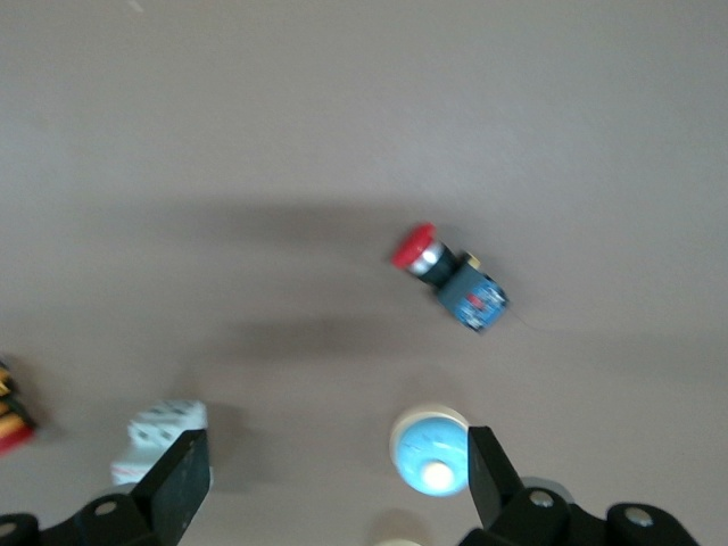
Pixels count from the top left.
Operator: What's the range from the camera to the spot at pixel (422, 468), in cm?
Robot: approx. 31.1 cm
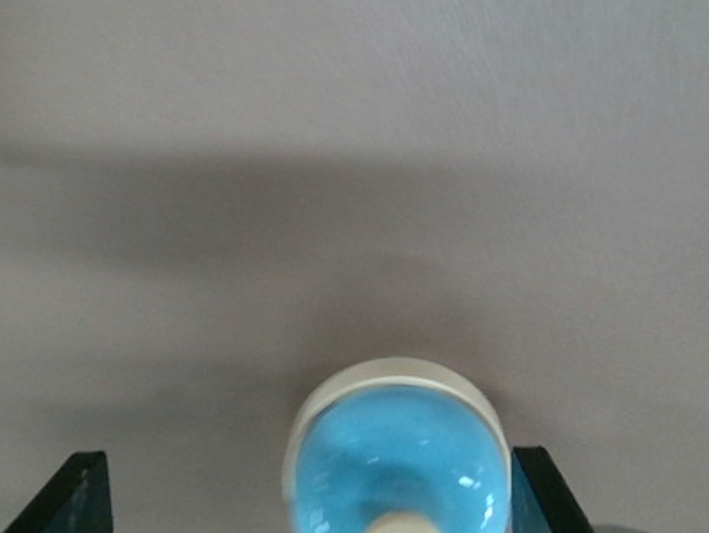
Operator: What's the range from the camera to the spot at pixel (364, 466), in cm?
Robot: approx. 17.2 cm
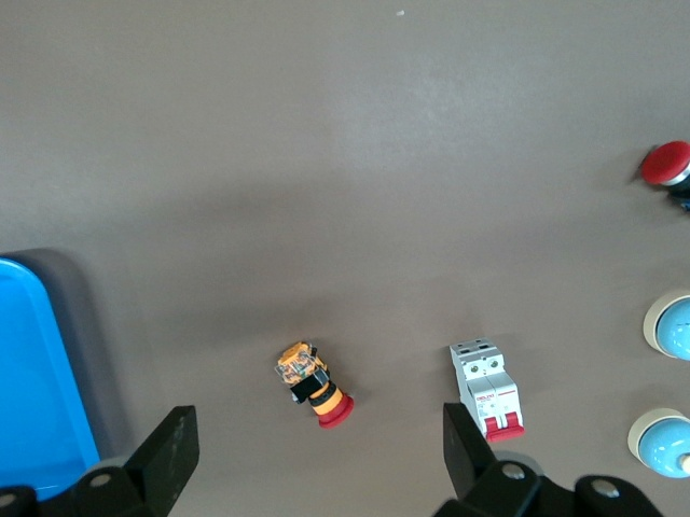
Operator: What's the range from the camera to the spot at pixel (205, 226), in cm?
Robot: approx. 36.2 cm
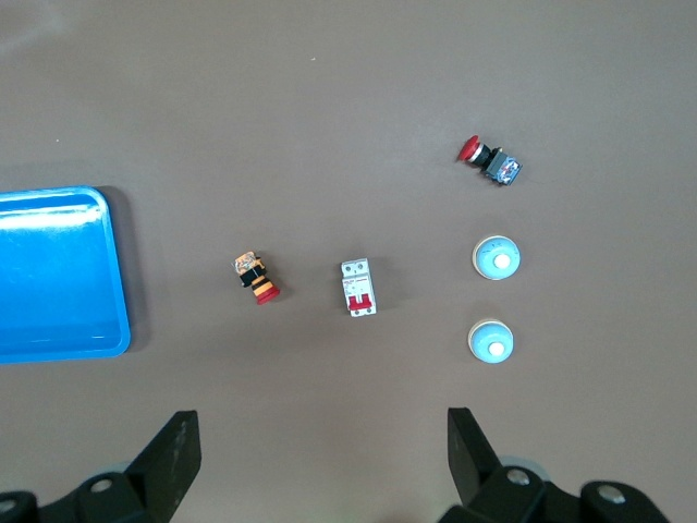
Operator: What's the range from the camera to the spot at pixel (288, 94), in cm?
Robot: approx. 59.7 cm
